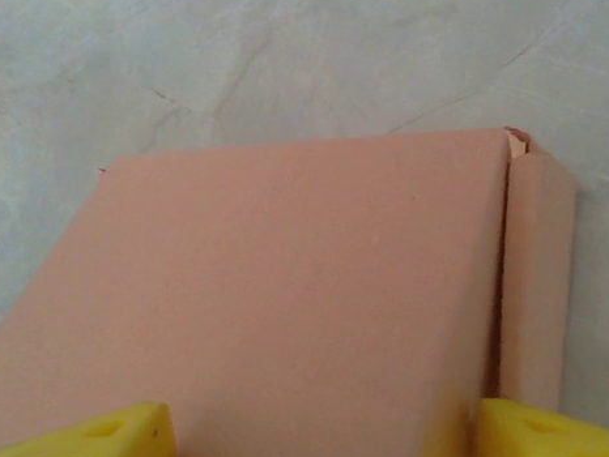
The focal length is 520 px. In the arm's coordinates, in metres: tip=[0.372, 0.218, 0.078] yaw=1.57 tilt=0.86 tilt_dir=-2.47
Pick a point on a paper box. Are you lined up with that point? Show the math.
Paper box: pixel (311, 297)
Where the gripper would land if lowered straight down: (320, 427)
Gap right in the picture ≈ -0.005 m
Gap up in the picture ≈ 0.024 m
Picture right, in the arm's axes = (cos(yaw), sin(yaw)) = (cos(1.57), sin(1.57)) = (0.001, 1.000)
Picture up, in the arm's axes = (-sin(yaw), cos(yaw)) = (-1.000, 0.001)
Move = gap right * picture right + gap up * picture up = -0.005 * (0.001, 1.000) + 0.024 * (-1.000, 0.001) = (-0.024, -0.005) m
Target = tip + move = (0.372, 0.218) + (-0.024, -0.005) = (0.348, 0.213) m
Length of the move = sqrt((-0.024)^2 + (-0.005)^2) = 0.025 m
Lined up (within 0.02 m)? 0.025 >= 0.02, so no
